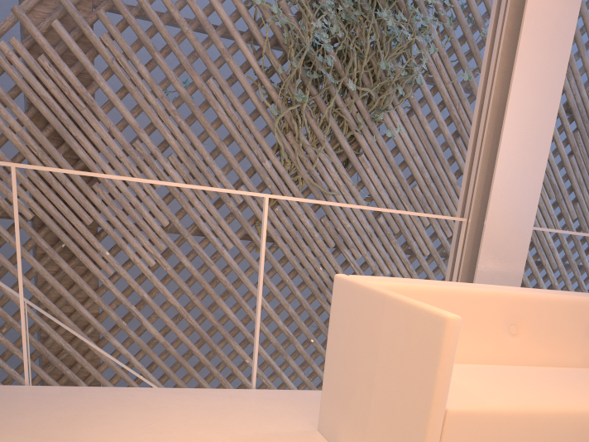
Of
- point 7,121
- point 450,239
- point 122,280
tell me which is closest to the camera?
point 7,121

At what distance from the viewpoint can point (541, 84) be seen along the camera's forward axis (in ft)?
6.28

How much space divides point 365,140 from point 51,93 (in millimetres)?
1350

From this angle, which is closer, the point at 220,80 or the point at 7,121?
the point at 7,121

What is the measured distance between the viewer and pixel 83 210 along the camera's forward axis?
3024 millimetres

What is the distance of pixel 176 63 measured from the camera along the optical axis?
4.63 metres

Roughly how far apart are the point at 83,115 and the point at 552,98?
182 centimetres

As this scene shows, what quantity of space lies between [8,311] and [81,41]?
196cm

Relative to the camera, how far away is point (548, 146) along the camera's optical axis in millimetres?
1936

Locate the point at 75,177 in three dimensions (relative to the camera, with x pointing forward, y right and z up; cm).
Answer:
(300, -86, 14)

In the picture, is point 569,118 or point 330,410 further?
point 569,118

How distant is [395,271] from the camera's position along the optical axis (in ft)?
11.9

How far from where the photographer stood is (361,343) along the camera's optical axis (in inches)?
52.3

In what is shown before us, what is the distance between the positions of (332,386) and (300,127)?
6.70 ft

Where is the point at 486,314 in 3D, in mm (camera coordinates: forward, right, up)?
(1476, 407, -184)

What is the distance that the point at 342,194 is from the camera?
3501 millimetres

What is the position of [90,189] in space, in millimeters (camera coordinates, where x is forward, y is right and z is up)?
(3032, -815, 105)

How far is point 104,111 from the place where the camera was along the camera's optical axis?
3101 millimetres

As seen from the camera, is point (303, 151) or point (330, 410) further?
point (303, 151)

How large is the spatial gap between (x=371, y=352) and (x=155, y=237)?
2.00 meters

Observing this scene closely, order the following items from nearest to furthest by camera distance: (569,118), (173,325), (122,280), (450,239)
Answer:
(173,325), (450,239), (569,118), (122,280)

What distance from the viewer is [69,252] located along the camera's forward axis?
10.1 ft

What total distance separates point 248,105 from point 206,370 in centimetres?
166
